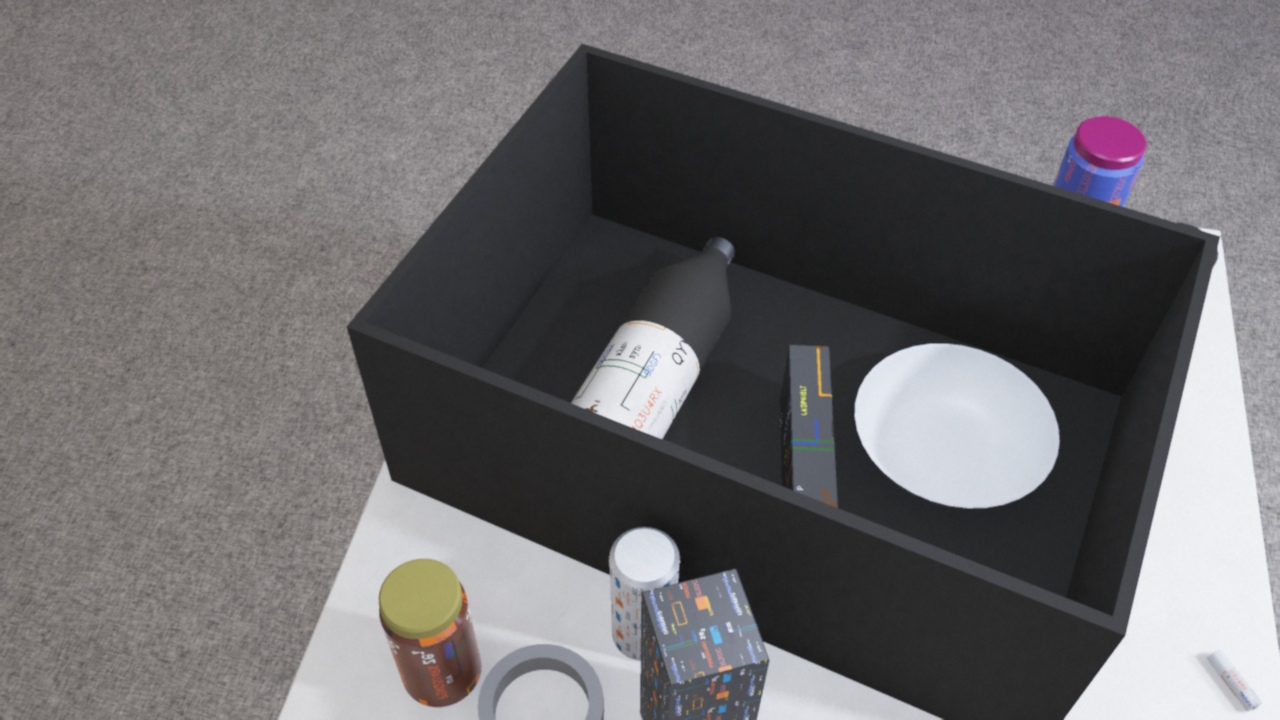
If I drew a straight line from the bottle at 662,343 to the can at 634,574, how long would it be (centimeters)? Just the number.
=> 26.6
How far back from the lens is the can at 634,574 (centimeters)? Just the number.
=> 88.3
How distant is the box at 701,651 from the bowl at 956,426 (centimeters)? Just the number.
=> 46.1
